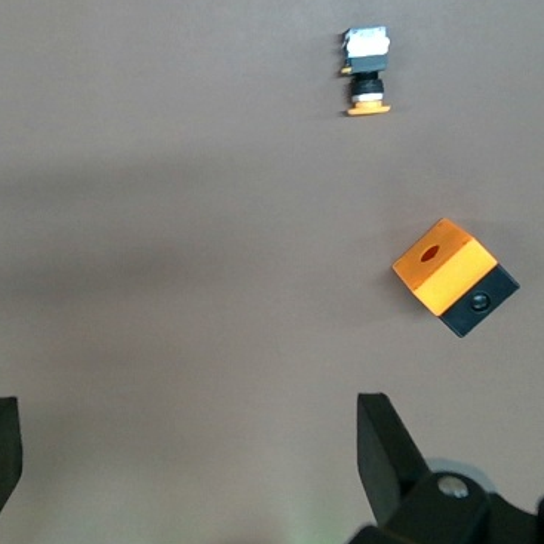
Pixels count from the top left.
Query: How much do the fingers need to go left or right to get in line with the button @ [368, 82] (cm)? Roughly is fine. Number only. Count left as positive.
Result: -14
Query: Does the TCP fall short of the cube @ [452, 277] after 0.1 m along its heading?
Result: yes
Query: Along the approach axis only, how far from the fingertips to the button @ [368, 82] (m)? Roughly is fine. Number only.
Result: 0.37
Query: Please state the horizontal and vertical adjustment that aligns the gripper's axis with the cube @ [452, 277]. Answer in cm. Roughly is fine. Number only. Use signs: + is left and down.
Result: -21, 5
